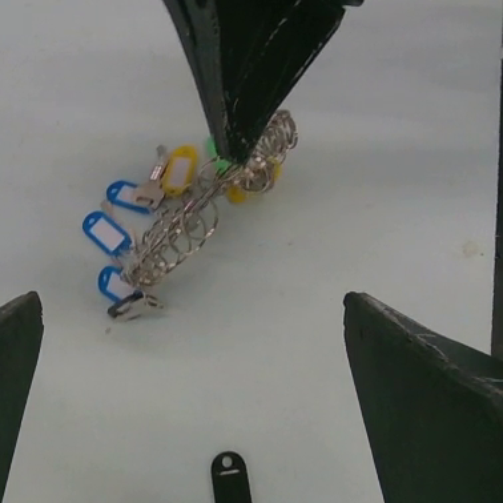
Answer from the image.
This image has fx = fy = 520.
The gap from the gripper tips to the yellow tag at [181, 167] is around 28.6 centimeters.
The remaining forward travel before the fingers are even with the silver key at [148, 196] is 21.4 centimeters.
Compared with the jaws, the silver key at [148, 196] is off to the left.
